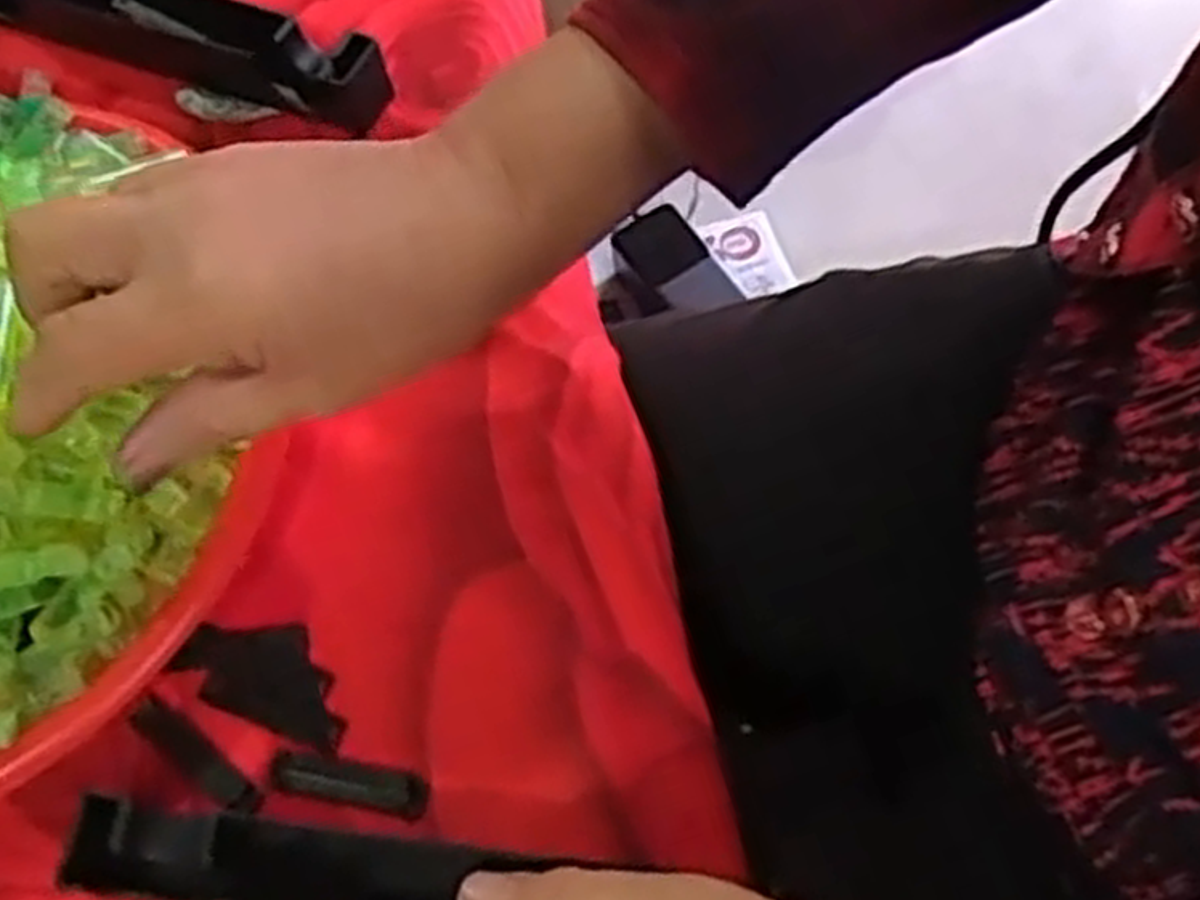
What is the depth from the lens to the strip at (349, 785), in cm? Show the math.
Edge pixels: (270, 766), (429, 800)
Real span across the line of sight ~ 4.6 cm
Apparent span = sqrt((429 - 270)**2 + (800 - 766)**2) = 163 px
Focal length ~ 1280 px
Depth = focal length * real span / apparent span = 1280 * 4.6 / 163 = 36.1 cm
